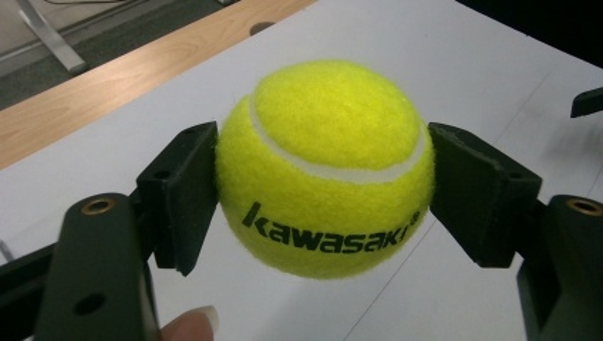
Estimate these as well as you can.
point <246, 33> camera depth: 43.2 cm
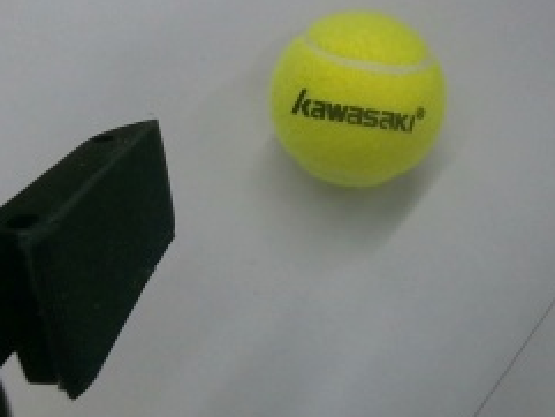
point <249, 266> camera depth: 20.2 cm
